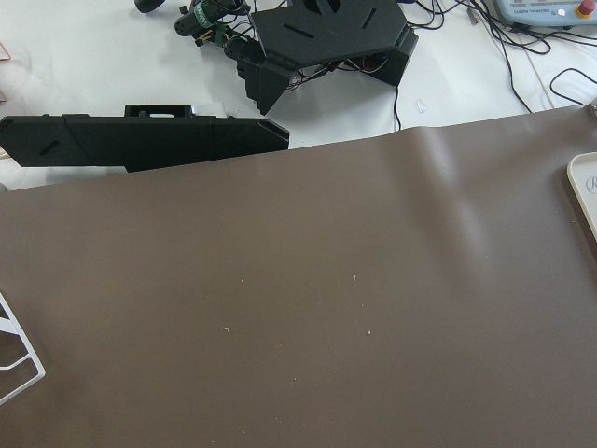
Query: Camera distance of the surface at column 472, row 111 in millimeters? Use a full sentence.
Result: The surface at column 472, row 111 appears at a camera distance of 820 millimeters.
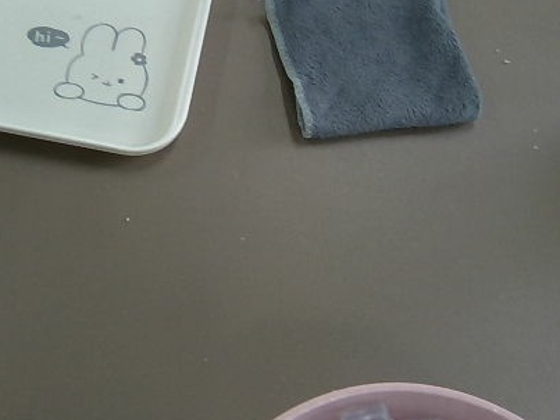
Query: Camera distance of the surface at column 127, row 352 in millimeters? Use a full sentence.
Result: The surface at column 127, row 352 appears at a camera distance of 374 millimeters.
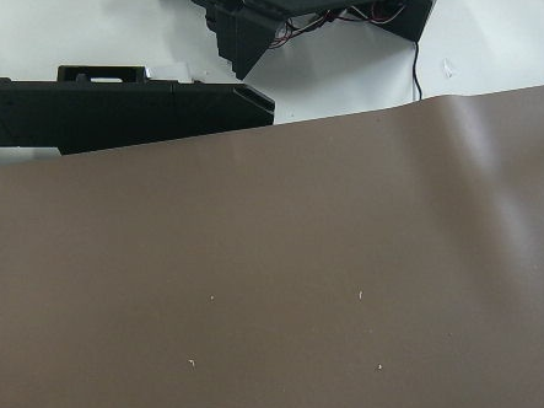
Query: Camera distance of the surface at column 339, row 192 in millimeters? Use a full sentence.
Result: The surface at column 339, row 192 appears at a camera distance of 605 millimeters.
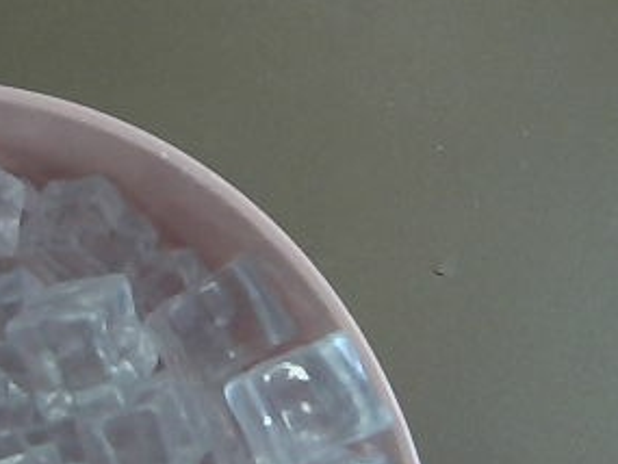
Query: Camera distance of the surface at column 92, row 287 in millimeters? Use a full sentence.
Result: The surface at column 92, row 287 appears at a camera distance of 214 millimeters.
